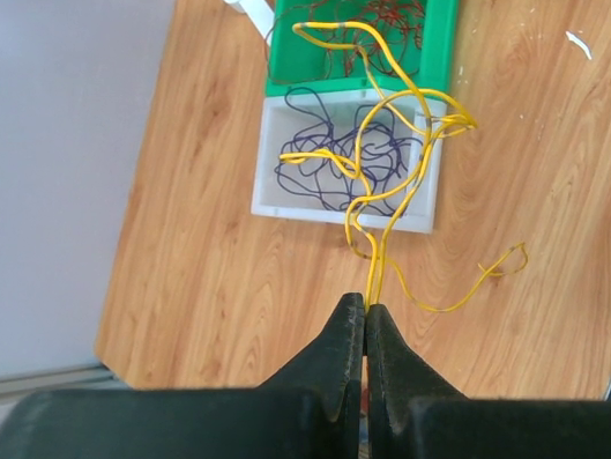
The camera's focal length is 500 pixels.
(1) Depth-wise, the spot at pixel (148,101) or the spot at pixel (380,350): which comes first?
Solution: The spot at pixel (380,350)
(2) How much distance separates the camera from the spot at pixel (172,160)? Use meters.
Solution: ~0.747 m
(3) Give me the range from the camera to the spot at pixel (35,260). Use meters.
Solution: ~0.742 m
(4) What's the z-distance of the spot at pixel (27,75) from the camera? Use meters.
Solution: ~0.672 m
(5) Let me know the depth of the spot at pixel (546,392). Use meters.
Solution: ~0.392 m
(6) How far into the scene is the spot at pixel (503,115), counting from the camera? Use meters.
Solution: ~0.437 m
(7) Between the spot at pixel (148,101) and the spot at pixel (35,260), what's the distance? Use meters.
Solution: ~0.280 m
